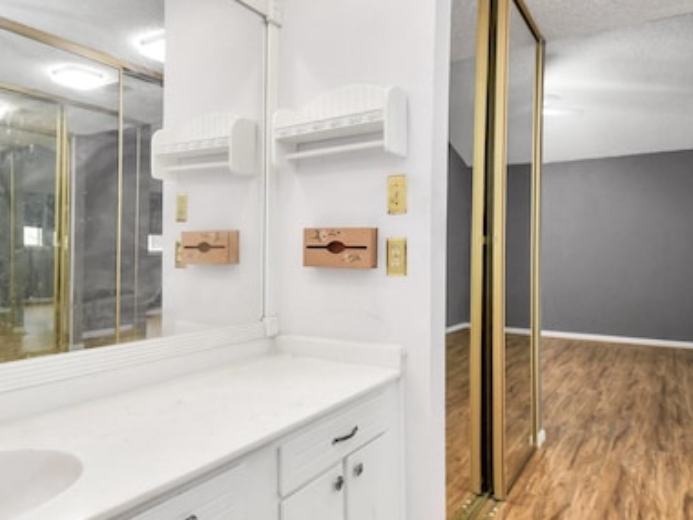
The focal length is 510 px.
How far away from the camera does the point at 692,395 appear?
4.57 meters

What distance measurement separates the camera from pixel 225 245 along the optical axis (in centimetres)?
190

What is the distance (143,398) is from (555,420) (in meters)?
3.32

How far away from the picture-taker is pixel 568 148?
670cm

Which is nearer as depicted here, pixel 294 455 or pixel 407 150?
pixel 294 455

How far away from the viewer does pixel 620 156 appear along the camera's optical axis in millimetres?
6774

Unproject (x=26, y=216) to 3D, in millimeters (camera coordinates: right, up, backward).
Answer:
(-844, 115, -1270)

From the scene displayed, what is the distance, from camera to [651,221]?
6644 mm

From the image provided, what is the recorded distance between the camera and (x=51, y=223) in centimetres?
132

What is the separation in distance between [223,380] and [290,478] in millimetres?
477

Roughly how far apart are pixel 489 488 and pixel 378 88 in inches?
81.5

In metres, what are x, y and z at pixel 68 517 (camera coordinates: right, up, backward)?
(-0.44, -0.41, -0.77)

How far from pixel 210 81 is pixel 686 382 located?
511 centimetres

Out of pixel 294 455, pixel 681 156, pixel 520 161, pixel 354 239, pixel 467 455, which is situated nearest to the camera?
pixel 294 455

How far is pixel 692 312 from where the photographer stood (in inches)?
256

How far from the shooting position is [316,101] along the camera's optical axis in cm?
188

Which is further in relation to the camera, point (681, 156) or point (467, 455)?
point (681, 156)

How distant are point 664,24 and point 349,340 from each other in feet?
10.7

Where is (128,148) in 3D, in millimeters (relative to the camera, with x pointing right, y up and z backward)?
(-698, 354, -1563)

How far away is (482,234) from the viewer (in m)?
2.59

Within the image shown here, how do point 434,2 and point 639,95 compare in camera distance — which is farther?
point 639,95

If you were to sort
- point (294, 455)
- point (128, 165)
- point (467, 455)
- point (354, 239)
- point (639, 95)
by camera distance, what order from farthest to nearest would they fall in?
point (639, 95) → point (467, 455) → point (354, 239) → point (128, 165) → point (294, 455)

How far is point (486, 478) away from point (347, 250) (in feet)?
5.14
